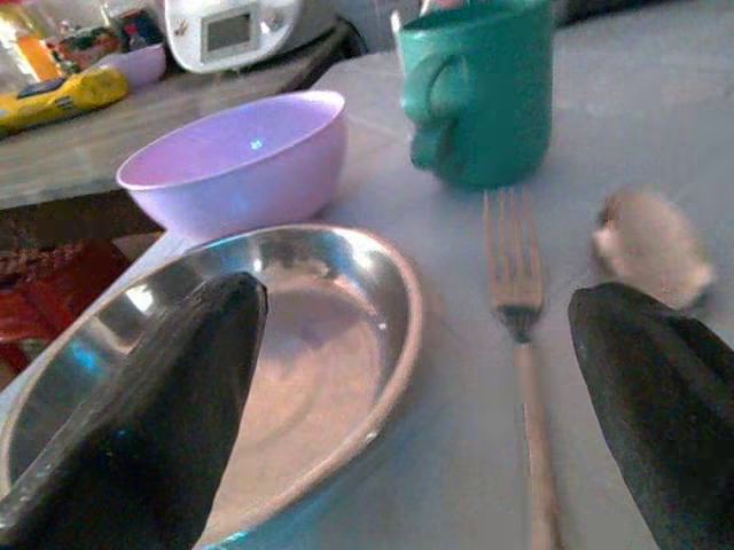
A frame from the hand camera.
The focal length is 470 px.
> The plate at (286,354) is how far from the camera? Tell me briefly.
It's about 201 millimetres away.
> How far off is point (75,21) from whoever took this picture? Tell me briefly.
Maybe 1093 millimetres.
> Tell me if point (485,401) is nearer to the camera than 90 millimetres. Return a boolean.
False
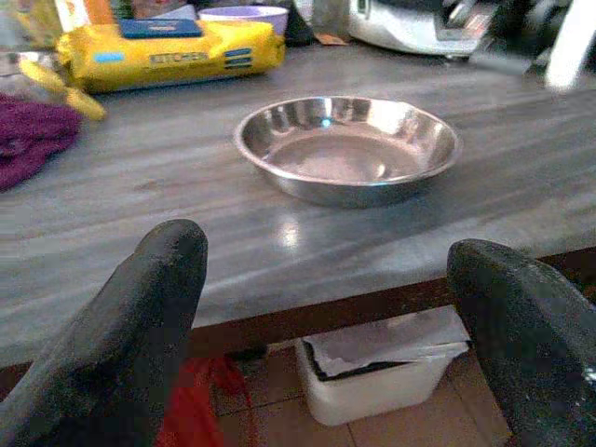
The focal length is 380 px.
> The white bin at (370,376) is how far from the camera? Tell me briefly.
It's about 725 millimetres away.
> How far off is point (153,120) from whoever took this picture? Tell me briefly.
Maybe 335 millimetres.
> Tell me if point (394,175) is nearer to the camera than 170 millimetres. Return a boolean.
False
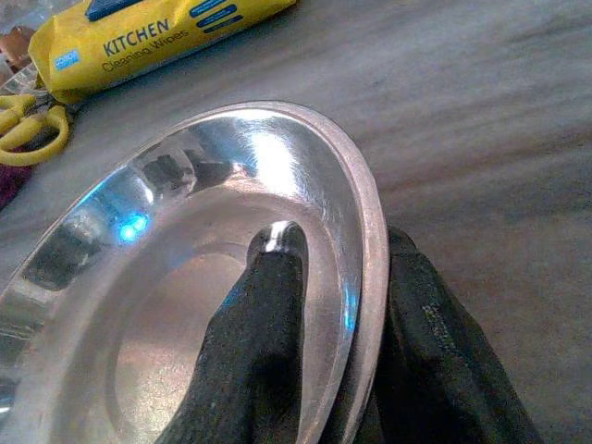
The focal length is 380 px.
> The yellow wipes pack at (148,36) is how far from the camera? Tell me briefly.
It's about 288 millimetres away.
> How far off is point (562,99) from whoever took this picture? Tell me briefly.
Maybe 126 millimetres.
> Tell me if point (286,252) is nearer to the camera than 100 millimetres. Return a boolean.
True
